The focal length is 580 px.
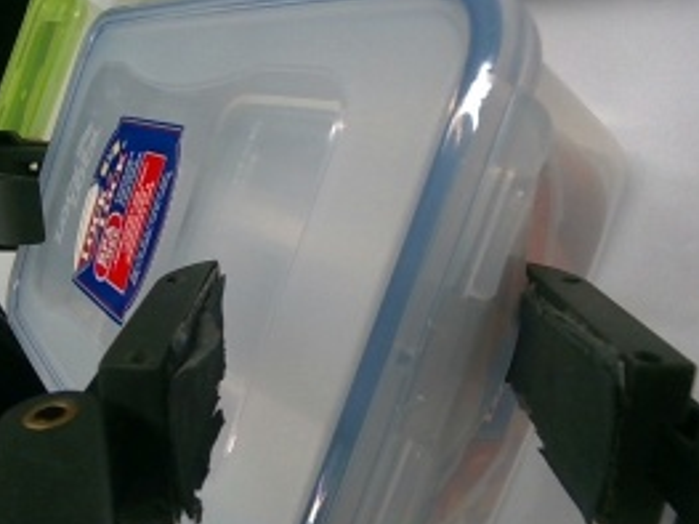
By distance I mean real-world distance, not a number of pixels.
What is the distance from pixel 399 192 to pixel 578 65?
90mm

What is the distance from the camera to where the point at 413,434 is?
91 millimetres

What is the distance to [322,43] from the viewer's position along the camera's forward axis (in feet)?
0.358

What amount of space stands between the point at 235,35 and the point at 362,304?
0.253 feet

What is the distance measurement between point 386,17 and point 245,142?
3.8 cm

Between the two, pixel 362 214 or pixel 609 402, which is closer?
pixel 609 402

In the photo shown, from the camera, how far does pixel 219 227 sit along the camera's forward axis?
0.118m

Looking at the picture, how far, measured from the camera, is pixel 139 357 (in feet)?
0.230

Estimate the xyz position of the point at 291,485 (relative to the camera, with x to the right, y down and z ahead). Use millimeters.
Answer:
(-10, 36, 93)

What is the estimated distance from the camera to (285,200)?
107 millimetres

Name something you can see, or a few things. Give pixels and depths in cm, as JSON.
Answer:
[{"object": "lid", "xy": [288, 195], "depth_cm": 10.6}]

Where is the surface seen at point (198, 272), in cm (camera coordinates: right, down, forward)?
(-2.5, 0.2, 9.3)

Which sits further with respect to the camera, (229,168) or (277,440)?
(229,168)

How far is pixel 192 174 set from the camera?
13.0 cm

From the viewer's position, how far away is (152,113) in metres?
0.152

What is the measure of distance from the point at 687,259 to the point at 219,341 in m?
0.099

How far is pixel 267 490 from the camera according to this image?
95 millimetres

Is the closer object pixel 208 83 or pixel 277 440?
pixel 277 440
